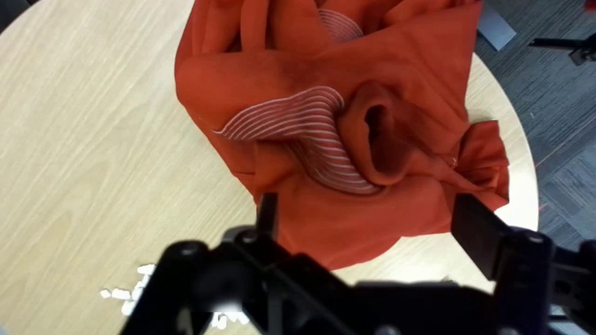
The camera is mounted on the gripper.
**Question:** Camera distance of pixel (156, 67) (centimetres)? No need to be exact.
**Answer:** ~42 cm

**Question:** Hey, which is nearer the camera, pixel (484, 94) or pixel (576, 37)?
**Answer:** pixel (484, 94)

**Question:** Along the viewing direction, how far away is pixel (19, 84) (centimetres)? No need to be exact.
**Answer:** ~42 cm

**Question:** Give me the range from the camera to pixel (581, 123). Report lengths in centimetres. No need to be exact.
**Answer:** ~130 cm

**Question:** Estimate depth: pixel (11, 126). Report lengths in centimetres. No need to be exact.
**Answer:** ~44 cm

